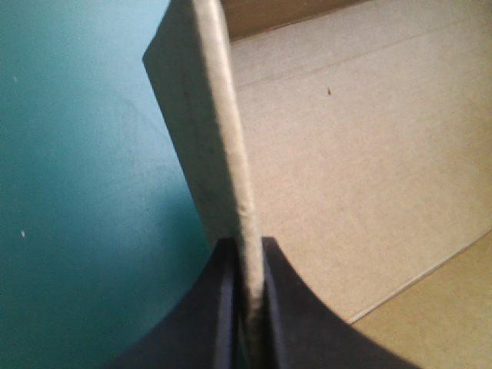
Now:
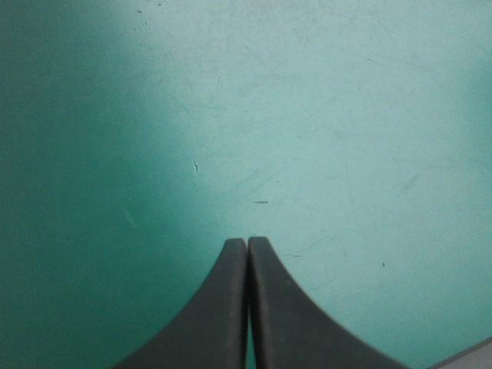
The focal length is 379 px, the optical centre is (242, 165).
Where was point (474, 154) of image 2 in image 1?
out of view
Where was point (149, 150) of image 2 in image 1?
out of view
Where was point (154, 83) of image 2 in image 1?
out of view
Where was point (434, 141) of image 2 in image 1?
out of view
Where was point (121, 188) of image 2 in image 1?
out of view
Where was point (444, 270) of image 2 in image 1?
out of view
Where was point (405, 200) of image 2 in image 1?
out of view
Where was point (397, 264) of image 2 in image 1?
out of view
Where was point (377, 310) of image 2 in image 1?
out of view
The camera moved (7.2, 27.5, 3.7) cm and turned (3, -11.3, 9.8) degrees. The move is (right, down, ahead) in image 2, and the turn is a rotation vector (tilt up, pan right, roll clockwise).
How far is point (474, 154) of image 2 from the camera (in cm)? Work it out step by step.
Same point in image 1: out of view, so can't triangulate
Depth ≈ 25.9 cm
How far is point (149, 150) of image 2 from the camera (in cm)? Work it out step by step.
Same point in image 1: out of view, so can't triangulate
Depth ≈ 26.2 cm
